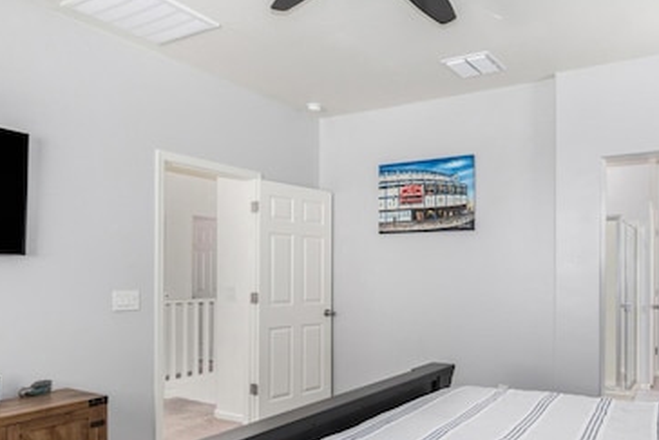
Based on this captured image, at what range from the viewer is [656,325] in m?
5.90

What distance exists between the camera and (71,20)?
12.0 feet

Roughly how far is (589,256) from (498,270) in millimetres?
746

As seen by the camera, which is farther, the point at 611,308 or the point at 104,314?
the point at 611,308

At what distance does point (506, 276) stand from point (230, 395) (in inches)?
101

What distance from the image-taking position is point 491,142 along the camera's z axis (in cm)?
439

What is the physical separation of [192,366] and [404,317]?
8.23 feet

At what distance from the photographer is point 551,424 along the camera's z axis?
6.51ft

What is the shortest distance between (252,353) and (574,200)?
270 cm

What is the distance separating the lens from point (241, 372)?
15.8 feet

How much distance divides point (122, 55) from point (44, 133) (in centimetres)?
73

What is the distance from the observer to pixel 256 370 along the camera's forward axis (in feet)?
14.8

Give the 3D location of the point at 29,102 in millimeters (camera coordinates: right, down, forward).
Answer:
(-1572, -608, 3450)

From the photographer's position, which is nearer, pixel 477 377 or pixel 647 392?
pixel 477 377

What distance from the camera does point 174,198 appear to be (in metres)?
7.00

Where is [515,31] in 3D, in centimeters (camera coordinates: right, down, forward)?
(109, -110, 334)

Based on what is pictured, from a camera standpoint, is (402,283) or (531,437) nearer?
(531,437)

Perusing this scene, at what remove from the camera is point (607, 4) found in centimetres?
292

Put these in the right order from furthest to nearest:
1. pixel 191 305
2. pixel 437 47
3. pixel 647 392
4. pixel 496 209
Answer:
pixel 191 305 > pixel 647 392 > pixel 496 209 > pixel 437 47

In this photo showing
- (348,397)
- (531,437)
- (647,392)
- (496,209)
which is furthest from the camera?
(647,392)

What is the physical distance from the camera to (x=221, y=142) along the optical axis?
449cm

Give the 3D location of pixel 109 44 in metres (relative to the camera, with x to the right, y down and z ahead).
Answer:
(-1.29, -1.04, 3.84)

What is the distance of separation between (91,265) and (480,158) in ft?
9.20
